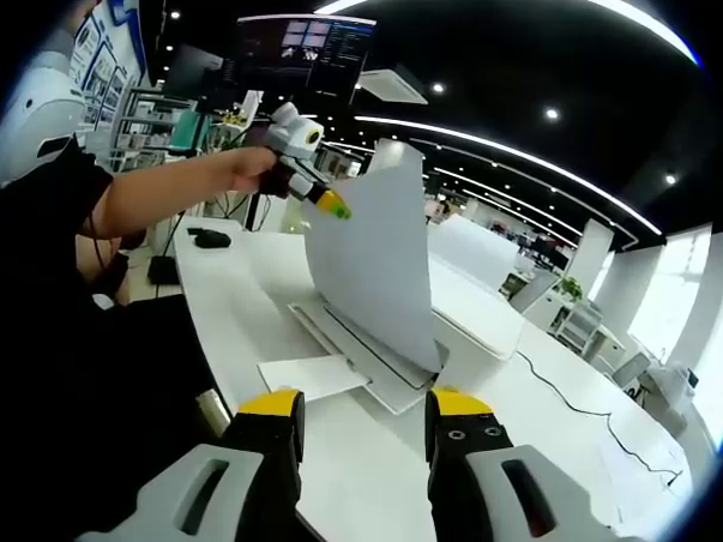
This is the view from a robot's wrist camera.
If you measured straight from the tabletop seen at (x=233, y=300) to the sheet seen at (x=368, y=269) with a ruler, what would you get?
9.9 in.
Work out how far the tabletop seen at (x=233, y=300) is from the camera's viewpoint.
16.1 in.
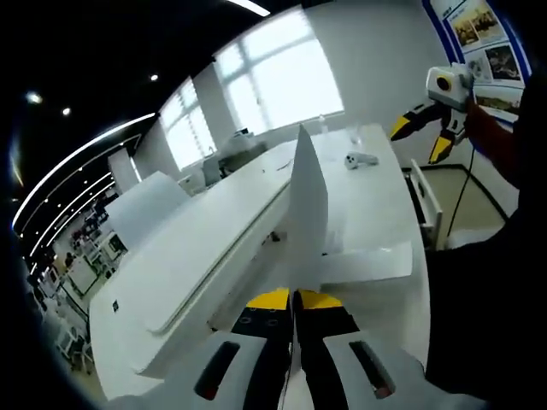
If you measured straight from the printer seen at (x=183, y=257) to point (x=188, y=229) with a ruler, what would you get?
3.2 in.
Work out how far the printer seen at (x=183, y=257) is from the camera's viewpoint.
7.2 in.
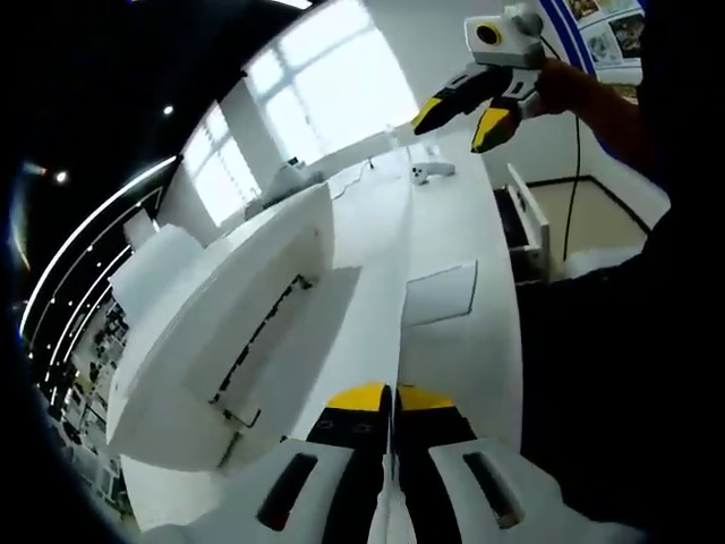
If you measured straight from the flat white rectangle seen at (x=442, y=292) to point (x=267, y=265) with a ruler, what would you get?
6.8 in.
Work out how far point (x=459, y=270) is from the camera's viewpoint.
7.9 in.
